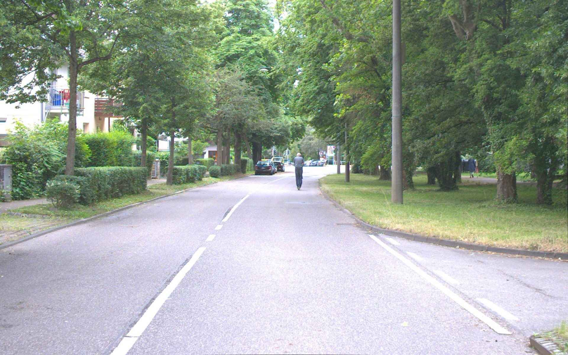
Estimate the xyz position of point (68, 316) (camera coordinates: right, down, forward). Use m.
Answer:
(-2.08, 1.37, 9.84)

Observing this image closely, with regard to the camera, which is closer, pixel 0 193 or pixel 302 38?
pixel 0 193

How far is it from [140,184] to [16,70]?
42.4 ft

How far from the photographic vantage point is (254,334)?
8.87m

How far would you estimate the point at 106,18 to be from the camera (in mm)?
25510

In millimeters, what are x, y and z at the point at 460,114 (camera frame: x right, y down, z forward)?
(6035, -2003, 34378)

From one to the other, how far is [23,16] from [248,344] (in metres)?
18.8

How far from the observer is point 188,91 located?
41.7 metres

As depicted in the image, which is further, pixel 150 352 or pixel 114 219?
pixel 114 219

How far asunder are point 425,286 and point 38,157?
2478 centimetres

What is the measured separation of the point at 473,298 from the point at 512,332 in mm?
2296

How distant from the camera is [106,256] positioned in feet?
51.6

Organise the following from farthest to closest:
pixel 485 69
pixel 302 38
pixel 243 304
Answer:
pixel 302 38 → pixel 485 69 → pixel 243 304

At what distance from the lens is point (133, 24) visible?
25.6 meters

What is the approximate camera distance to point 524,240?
57.5ft

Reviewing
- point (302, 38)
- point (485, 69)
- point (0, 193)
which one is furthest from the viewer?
point (302, 38)

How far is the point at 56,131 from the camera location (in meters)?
41.0

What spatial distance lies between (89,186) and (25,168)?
8.93 m

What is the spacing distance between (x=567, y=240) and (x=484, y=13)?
50.6ft

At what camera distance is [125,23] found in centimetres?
2555

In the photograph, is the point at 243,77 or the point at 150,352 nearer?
the point at 150,352

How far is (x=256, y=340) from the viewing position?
8534 mm

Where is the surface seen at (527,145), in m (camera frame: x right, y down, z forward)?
(6.12, -0.70, 25.30)
